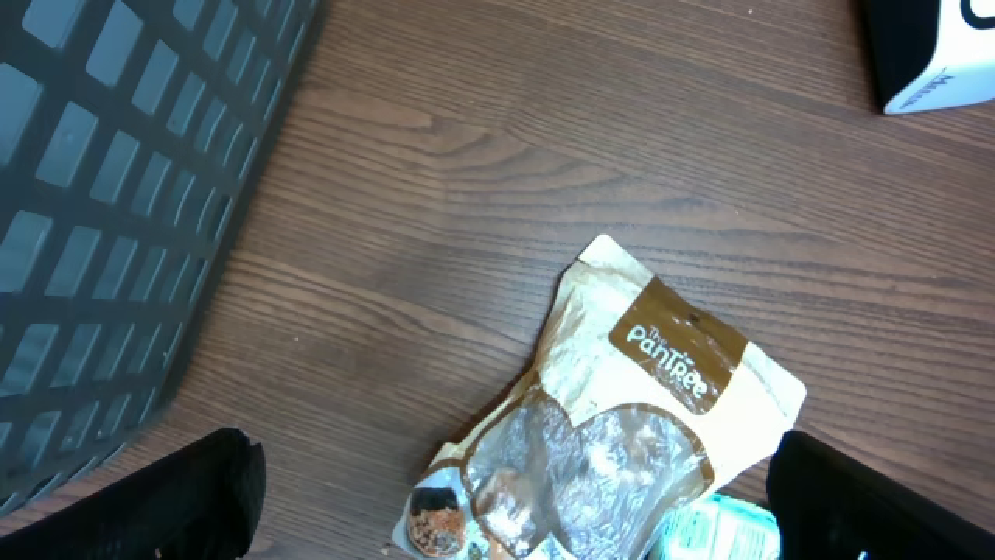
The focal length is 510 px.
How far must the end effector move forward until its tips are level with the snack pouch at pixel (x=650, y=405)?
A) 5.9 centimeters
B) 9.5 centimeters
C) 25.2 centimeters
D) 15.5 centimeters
D
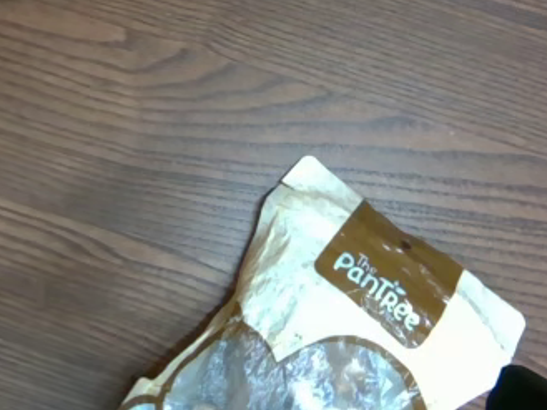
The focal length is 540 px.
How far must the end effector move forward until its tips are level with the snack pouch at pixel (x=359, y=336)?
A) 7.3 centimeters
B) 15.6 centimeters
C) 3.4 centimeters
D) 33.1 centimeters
B
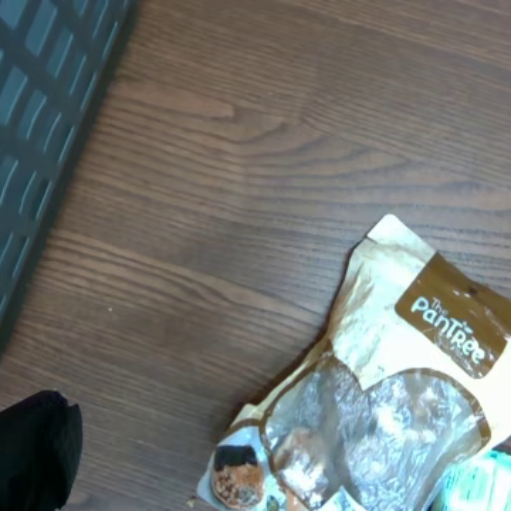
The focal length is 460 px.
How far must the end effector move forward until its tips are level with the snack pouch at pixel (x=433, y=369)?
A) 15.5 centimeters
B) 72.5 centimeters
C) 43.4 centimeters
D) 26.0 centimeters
A
